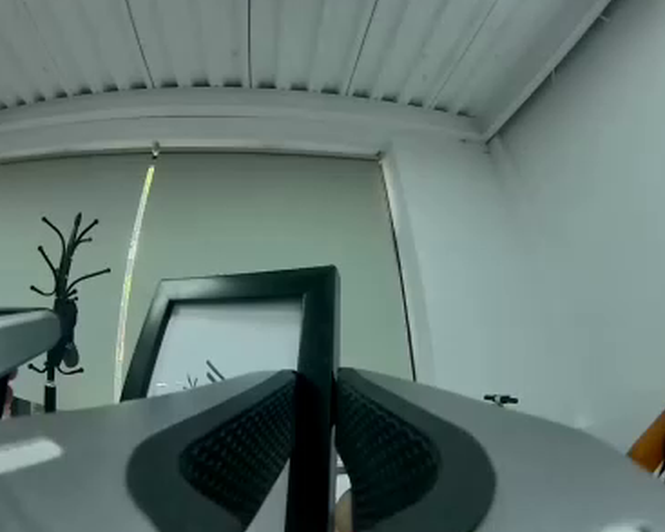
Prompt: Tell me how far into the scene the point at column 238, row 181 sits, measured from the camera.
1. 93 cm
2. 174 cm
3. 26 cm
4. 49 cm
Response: 2

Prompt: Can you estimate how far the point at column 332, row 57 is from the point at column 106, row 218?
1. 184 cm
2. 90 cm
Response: 1

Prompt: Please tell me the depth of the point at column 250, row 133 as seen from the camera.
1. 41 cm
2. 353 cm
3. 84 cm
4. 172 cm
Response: 4

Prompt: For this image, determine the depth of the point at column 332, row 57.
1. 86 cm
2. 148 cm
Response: 2

